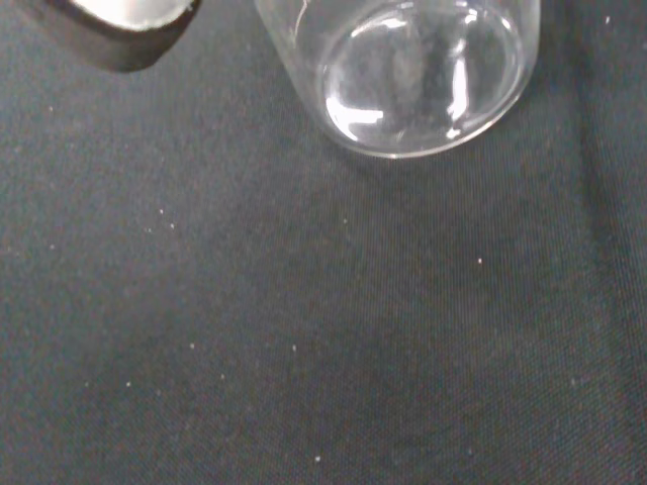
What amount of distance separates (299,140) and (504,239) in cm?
6.3

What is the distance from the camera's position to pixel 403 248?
147 mm

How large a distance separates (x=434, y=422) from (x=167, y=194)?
0.10 m

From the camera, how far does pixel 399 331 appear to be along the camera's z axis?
0.14 m

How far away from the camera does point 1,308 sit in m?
0.17

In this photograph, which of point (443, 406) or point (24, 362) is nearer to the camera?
point (443, 406)

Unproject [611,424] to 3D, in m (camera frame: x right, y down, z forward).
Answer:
(0.054, 0.034, 0.118)

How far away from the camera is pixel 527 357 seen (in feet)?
0.42

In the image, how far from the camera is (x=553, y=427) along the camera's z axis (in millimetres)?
120

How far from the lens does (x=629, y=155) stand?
14.4 cm

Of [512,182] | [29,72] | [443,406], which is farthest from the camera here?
[29,72]

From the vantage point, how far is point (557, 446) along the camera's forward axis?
0.390 feet

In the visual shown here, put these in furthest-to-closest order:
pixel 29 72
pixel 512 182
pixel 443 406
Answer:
pixel 29 72 > pixel 512 182 > pixel 443 406

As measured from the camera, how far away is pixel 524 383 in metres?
0.13

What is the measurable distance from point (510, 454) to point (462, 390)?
1.5 cm

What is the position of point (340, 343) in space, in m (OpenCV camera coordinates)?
(0.003, 0.023, 0.139)

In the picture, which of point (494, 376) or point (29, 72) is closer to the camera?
point (494, 376)

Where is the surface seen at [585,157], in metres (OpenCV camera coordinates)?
(0.061, -0.020, 0.147)

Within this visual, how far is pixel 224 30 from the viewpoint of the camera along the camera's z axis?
0.658ft

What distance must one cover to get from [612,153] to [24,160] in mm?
168

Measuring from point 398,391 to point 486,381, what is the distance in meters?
0.02

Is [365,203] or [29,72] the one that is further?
[29,72]

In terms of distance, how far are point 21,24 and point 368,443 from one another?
0.662 feet
